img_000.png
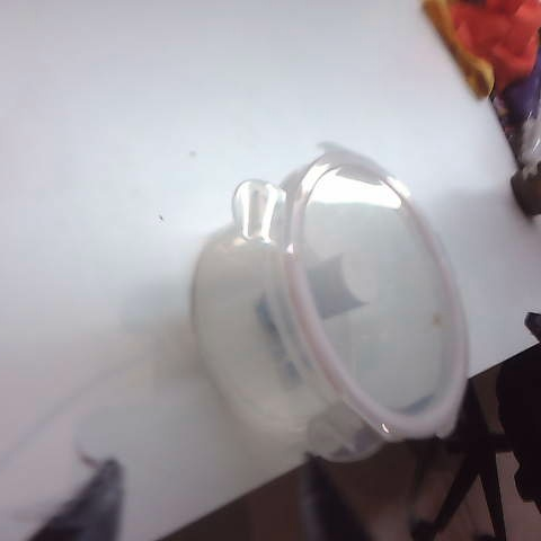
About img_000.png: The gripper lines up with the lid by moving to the right.
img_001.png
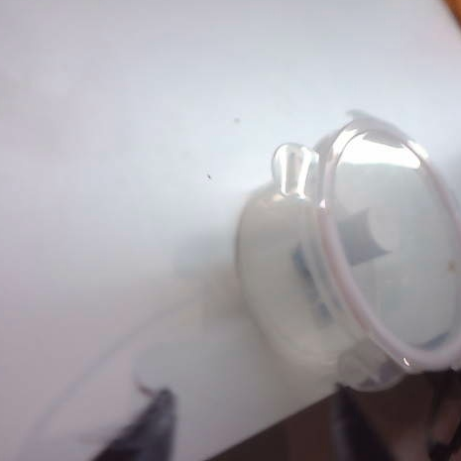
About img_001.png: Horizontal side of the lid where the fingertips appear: left
